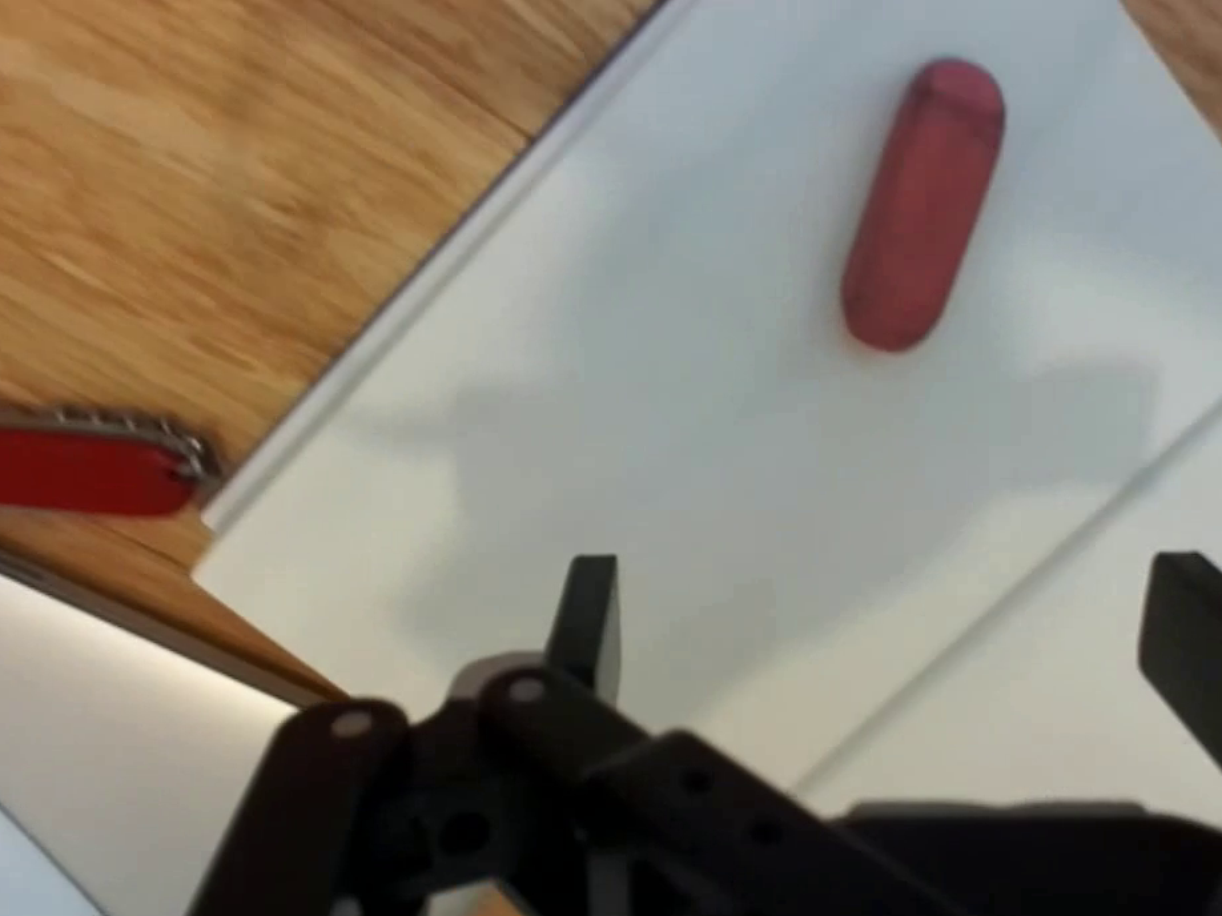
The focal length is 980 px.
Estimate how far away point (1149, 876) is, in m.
0.087
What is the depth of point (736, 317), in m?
0.228
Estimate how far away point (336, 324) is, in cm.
23.6
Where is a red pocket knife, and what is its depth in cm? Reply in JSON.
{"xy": [11, 459], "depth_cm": 22.5}
